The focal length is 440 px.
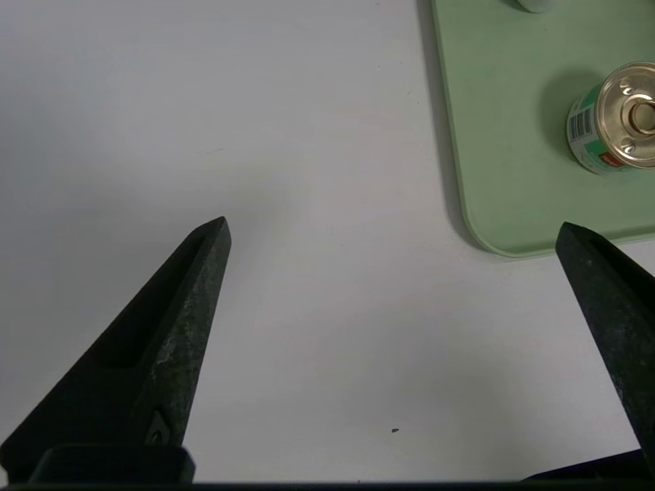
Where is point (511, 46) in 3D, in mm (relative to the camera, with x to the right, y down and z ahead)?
(124, -135, 288)

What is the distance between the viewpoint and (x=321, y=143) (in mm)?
277

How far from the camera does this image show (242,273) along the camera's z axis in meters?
0.269

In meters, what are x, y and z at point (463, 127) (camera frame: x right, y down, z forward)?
(0.089, -0.077, 0.282)

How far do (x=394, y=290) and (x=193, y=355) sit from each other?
0.635ft

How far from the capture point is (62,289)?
261mm

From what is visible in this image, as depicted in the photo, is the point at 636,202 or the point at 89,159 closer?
the point at 89,159

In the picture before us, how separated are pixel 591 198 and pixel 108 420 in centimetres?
31.0

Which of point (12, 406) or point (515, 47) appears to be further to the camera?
point (515, 47)

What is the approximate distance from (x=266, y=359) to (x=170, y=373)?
18.9 centimetres

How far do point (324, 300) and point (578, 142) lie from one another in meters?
0.193

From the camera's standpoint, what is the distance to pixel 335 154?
277mm

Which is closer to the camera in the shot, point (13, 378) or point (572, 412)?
point (13, 378)

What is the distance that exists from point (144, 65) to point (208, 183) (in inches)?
3.15

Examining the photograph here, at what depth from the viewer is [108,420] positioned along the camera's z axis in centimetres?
6.7

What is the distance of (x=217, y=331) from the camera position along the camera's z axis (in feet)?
0.872

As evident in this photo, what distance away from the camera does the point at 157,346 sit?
8.0 centimetres

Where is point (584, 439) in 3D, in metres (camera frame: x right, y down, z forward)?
(0.171, 0.130, 0.279)

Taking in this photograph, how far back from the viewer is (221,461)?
0.262m

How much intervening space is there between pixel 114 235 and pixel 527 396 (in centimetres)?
27.6

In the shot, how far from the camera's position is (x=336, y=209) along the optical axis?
275 mm
